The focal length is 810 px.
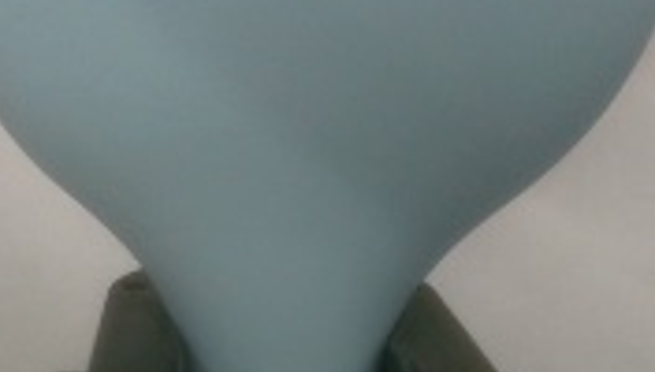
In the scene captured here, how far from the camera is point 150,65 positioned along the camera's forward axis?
0.248 ft

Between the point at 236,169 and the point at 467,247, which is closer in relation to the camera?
the point at 236,169

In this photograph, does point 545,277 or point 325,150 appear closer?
point 325,150

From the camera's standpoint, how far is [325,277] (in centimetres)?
8.4

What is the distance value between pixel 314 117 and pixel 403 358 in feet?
0.086

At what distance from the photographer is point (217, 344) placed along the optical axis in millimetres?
84

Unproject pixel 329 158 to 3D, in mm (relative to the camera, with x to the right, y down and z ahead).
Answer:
(0, -3, 81)

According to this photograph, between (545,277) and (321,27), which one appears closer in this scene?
(321,27)

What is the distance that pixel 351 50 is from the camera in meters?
0.078

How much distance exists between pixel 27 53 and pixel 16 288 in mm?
149

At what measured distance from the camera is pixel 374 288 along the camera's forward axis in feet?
0.283

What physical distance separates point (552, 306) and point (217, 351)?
16.1 cm

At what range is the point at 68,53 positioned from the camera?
0.075 metres

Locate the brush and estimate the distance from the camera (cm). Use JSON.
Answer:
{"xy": [280, 165], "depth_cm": 8.1}

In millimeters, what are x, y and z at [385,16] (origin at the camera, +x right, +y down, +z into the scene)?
(5, -15, 77)

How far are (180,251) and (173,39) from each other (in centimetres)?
2.2

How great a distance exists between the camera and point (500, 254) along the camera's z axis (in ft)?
0.774

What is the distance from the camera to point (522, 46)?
0.082 m
